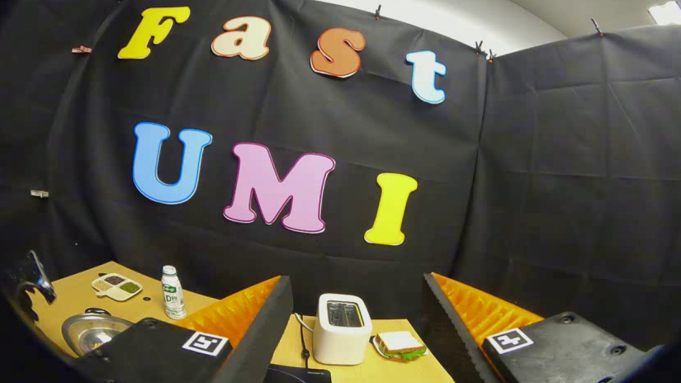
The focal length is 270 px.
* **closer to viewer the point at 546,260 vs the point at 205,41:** the point at 546,260
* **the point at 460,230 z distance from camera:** 109 centimeters
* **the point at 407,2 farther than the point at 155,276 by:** 42 centimeters
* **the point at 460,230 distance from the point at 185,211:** 115 centimeters
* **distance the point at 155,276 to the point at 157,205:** 35 centimeters
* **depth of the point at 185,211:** 90 centimeters
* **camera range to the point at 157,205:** 86 centimeters
